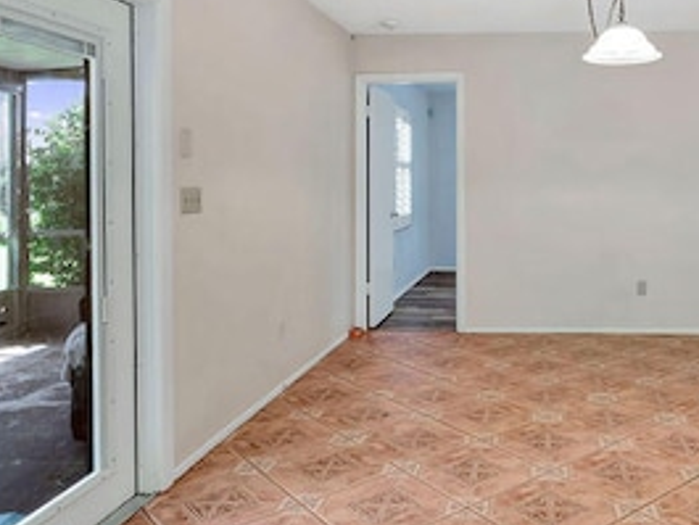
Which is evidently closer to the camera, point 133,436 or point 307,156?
point 133,436

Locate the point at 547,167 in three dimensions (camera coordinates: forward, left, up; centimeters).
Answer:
(471, -170, 81)

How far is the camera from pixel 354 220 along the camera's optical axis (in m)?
5.10

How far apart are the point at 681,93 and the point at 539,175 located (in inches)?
55.0

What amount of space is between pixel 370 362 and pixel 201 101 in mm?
2249

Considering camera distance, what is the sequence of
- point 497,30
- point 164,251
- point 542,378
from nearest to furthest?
1. point 164,251
2. point 542,378
3. point 497,30

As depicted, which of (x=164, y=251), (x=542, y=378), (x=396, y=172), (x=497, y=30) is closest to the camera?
(x=164, y=251)

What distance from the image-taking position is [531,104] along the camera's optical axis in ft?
15.3

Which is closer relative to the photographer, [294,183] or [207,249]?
[207,249]

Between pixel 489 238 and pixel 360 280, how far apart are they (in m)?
1.15

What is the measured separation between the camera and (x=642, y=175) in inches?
176

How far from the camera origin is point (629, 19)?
3.97 m

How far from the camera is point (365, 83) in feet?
16.3

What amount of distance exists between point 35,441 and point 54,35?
1408mm

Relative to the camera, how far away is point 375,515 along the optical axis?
254 cm

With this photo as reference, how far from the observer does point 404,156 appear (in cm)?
684

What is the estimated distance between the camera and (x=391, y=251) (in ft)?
18.5

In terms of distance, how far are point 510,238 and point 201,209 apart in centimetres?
270

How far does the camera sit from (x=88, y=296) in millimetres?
2660

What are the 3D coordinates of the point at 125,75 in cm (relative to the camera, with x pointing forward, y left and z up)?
(265, 83, 78)

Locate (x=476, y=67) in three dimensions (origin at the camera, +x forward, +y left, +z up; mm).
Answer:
(4750, -1092, 1667)

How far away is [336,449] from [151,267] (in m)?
1.22

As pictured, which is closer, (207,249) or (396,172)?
(207,249)
